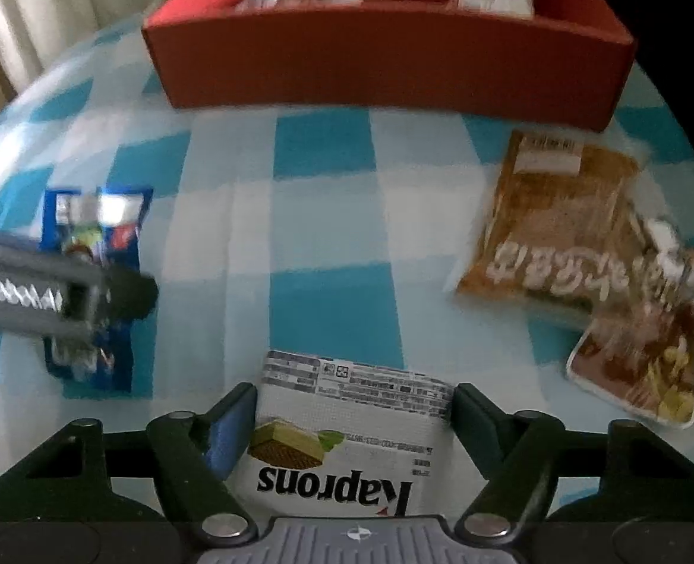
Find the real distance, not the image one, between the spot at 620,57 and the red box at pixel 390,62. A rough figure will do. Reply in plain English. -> Close to 13 cm.
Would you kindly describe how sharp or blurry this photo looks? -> The photo is somewhat soft and grainy, with many of the details blurred.
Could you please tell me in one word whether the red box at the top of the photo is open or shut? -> Open
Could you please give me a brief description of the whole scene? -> A gripper's dark fingers reach in from the bottom of the view, around a white packet with upside-down lettering, on a blue-and-white checked cloth. A blue packet lies on the left, partly hidden by a dark grey object, and brown packets lie on the right. A red box stands at the top of the view.
